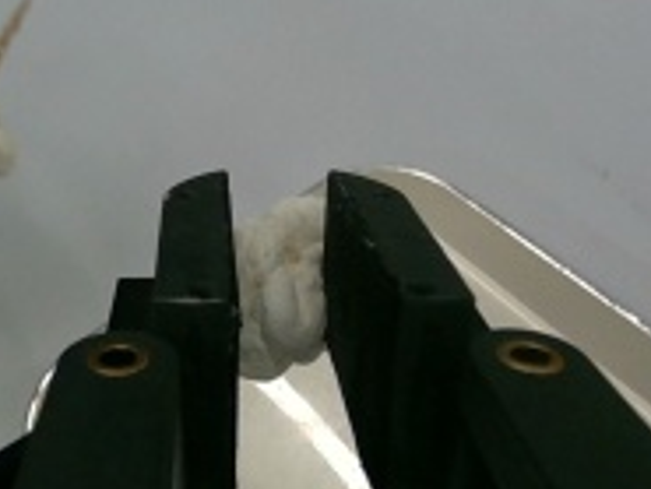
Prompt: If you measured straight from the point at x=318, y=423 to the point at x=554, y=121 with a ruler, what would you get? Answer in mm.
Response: 141

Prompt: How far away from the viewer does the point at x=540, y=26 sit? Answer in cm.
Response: 31.9

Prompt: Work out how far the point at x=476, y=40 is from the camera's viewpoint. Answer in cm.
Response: 31.9

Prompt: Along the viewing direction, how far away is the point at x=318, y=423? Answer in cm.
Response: 21.9

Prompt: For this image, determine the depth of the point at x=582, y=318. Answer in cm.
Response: 22.1

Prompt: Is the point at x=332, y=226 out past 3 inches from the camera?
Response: Yes

